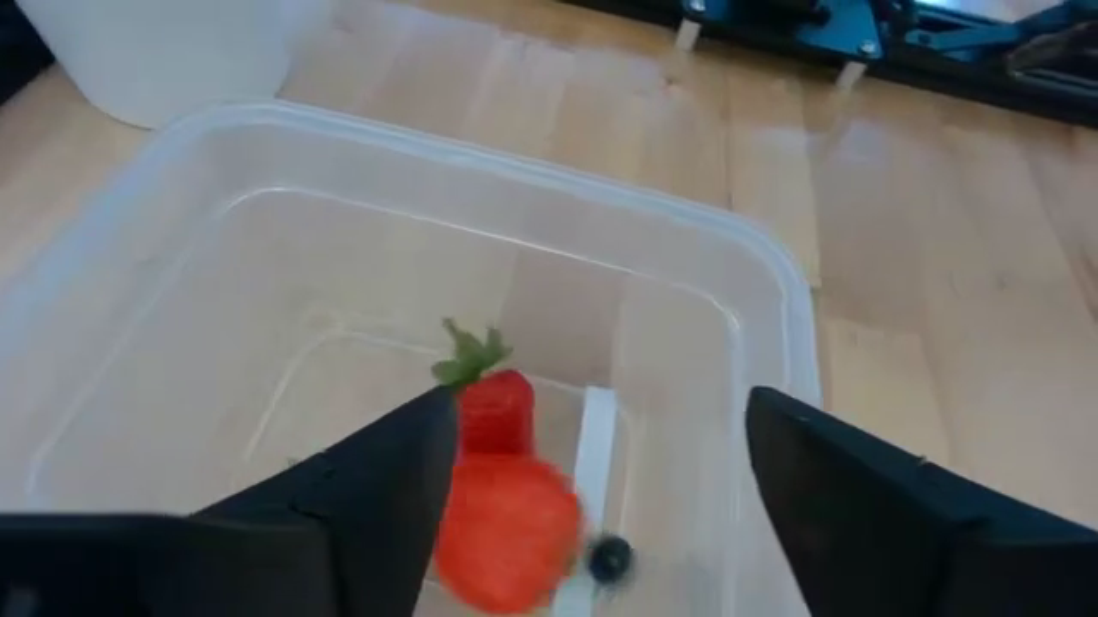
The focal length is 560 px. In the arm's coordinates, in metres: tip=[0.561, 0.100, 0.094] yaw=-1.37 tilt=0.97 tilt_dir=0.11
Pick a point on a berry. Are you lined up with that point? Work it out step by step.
Berry: at (501, 532)
Going straight down, the gripper lands at: (566, 493)
Offset right in the image ≈ -0.017 m
Offset up in the image ≈ -0.012 m
Image right, in the arm's axes = (cos(yaw), sin(yaw)) = (cos(-1.37), sin(-1.37)) = (0.199, -0.980)
Image up, in the arm's axes = (-sin(yaw), cos(yaw)) = (0.980, 0.199)
Move = offset right × image right + offset up × image up = -0.017 × (0.199, -0.980) + (-0.012) × (0.980, 0.199) = (-0.015, 0.014) m
New position = tip + move = (0.561, 0.100) + (-0.015, 0.014) = (0.546, 0.114) m
Distance to move = √((-0.015)² + 0.014²) = 0.021 m
Lined up (within 0.02 m)? 0.021 ≥ 0.02, so no
